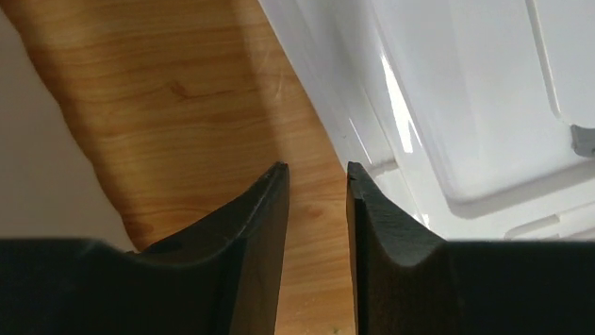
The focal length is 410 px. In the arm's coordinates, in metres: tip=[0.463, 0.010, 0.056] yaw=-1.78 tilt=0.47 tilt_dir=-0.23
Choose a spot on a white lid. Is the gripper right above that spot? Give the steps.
White lid: at (466, 35)
Spot straight below the gripper: (319, 133)
Error right in the picture ≈ 0.058 m
Error up in the picture ≈ 0.044 m
Picture right, in the arm's axes = (cos(yaw), sin(yaw)) = (cos(-1.78), sin(-1.78)) = (-0.208, -0.978)
Picture up, in the arm's axes = (-sin(yaw), cos(yaw)) = (0.978, -0.208)
Move = error right * picture right + error up * picture up = 0.058 * (-0.208, -0.978) + 0.044 * (0.978, -0.208) = (0.031, -0.066) m
Goal = tip + move = (0.463, 0.010) + (0.031, -0.066) = (0.494, -0.056) m
Length of the move = sqrt(0.031^2 + (-0.066)^2) = 0.073 m
Lined up (within 0.02 m)? 0.073 >= 0.02, so no
